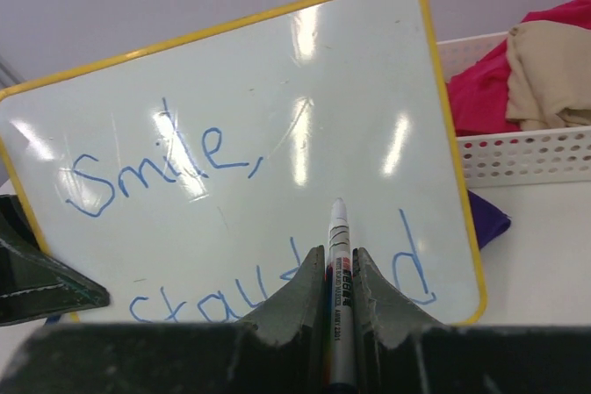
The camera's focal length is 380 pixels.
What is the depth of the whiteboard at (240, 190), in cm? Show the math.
Real size: about 34.7 cm
Edges: (36, 232), (455, 147)
Apparent size = sqrt((455 - 36)^2 + (232 - 147)^2) = 428 px
Distance = focal length * real size / apparent size = 380 * 34.7 / 428 = 30.8 cm
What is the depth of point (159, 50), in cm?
28.1
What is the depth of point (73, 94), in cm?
28.9
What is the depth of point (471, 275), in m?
0.310
